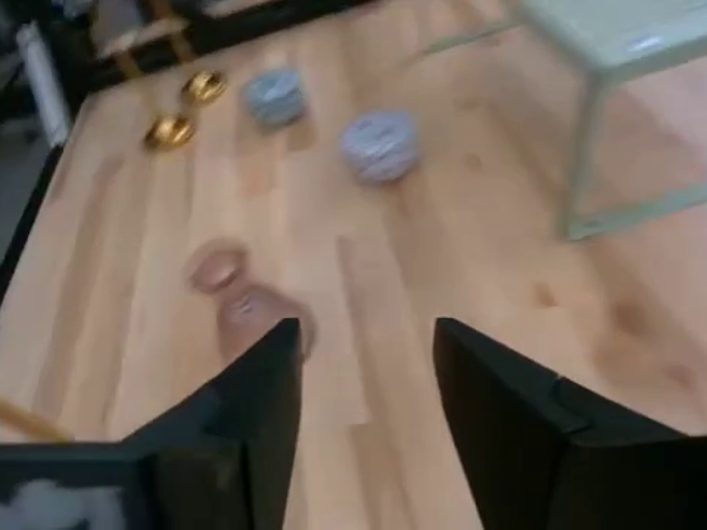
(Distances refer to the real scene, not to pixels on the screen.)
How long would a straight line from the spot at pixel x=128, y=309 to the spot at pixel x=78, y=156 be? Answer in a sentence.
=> From the spot at pixel x=128, y=309 to the spot at pixel x=78, y=156 it is 29 cm.
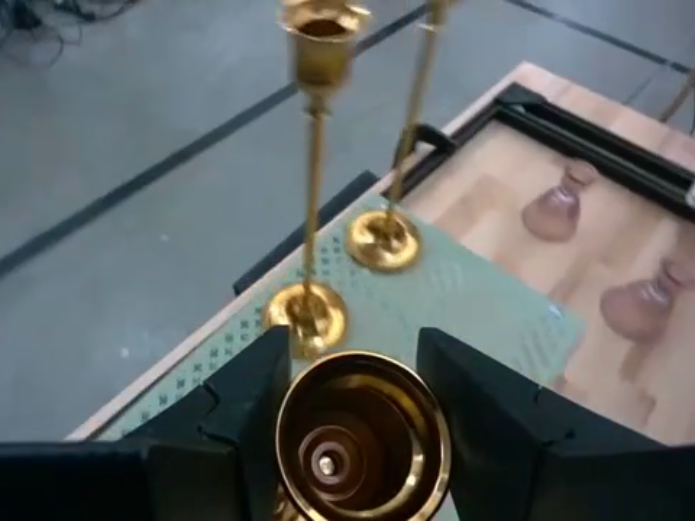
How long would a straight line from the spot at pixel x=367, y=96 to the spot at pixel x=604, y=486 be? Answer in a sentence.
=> From the spot at pixel x=367, y=96 to the spot at pixel x=604, y=486 it is 224 cm.
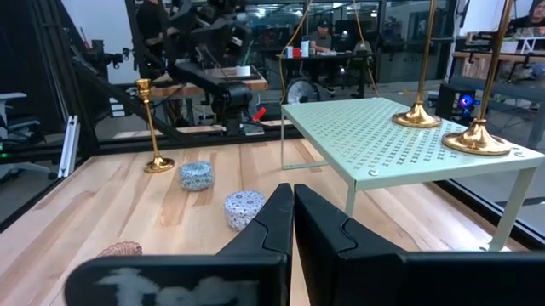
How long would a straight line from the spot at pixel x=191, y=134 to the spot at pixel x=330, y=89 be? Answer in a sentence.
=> From the spot at pixel x=191, y=134 to the spot at pixel x=330, y=89 it is 417 cm.
